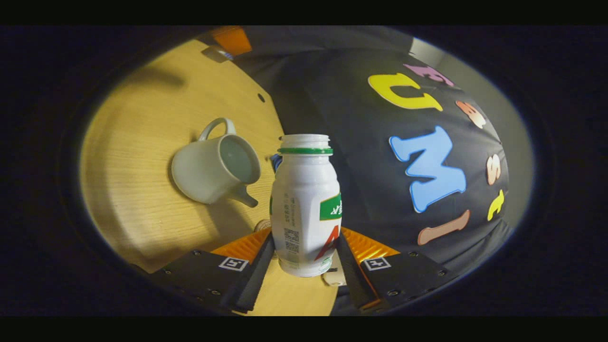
the spot at pixel (307, 242) distance from viewpoint: 4.2 inches
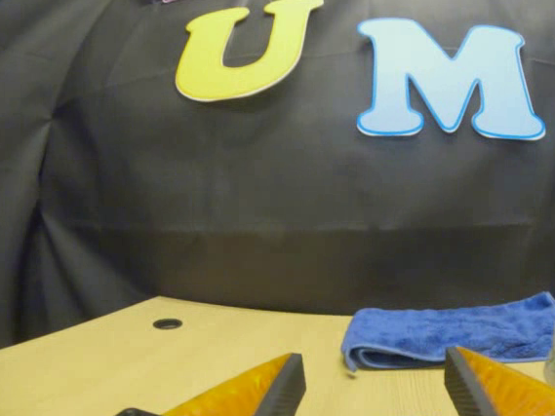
the spot at pixel (331, 126) distance from viewpoint: 23.0 inches
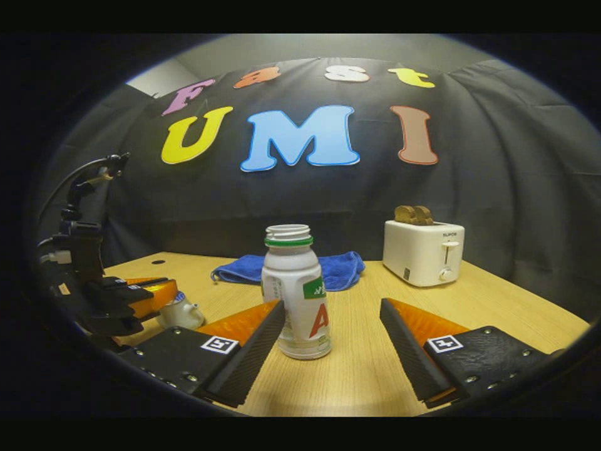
the spot at pixel (375, 99) distance from viewpoint: 22.4 inches
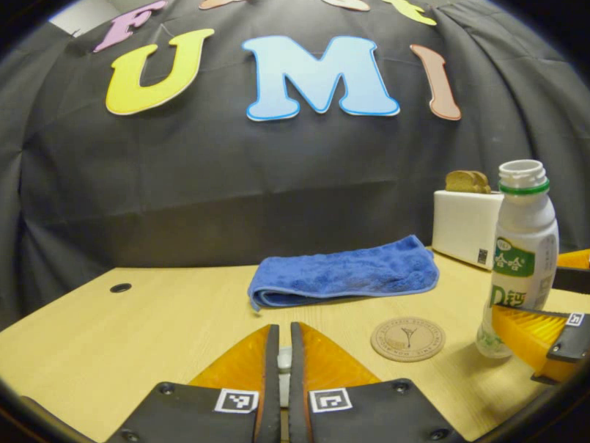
the spot at pixel (173, 205) distance from viewpoint: 20.7 inches
